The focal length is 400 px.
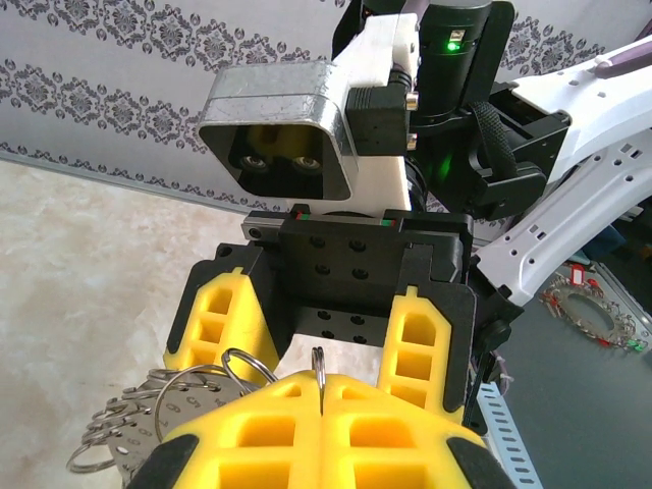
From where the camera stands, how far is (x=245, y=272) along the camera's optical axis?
0.15 meters

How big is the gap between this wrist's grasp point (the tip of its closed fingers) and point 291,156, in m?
0.07

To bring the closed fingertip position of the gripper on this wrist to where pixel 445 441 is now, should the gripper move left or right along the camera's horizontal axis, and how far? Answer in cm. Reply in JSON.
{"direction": "right", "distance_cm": 1.9}

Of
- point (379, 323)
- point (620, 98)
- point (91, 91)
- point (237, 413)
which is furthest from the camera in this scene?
point (91, 91)

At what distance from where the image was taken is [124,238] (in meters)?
0.51

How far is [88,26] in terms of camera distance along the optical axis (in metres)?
0.53

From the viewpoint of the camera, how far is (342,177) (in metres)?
0.12

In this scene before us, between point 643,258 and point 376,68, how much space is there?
4.14m

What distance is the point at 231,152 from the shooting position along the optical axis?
0.12 m

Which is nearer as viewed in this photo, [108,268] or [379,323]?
[379,323]

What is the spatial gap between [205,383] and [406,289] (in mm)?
70

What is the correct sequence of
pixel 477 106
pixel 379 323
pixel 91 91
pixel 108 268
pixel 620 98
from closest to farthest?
pixel 379 323 < pixel 477 106 < pixel 620 98 < pixel 108 268 < pixel 91 91

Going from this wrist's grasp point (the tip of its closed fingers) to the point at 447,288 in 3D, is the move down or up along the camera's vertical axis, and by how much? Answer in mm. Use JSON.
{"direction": "up", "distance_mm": 21}

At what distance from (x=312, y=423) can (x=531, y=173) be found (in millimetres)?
219

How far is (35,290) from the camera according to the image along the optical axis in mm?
416

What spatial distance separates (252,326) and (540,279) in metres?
0.35

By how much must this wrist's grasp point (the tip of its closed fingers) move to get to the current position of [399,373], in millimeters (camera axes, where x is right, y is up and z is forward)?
(25, -5, 32)

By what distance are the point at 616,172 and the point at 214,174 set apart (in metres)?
0.56

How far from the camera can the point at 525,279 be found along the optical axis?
0.40m

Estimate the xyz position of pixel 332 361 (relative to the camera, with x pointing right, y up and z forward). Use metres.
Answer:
(0.016, -0.132, 0.466)

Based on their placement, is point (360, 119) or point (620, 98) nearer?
point (360, 119)

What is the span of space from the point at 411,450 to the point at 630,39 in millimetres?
766

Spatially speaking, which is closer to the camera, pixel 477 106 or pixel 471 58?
pixel 471 58

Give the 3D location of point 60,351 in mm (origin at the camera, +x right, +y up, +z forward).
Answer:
(-245, -99, 376)

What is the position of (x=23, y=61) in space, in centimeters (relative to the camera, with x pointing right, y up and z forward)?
(-41.5, 26.2, 55.7)

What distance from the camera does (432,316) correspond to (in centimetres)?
12.7

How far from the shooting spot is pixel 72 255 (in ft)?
1.53
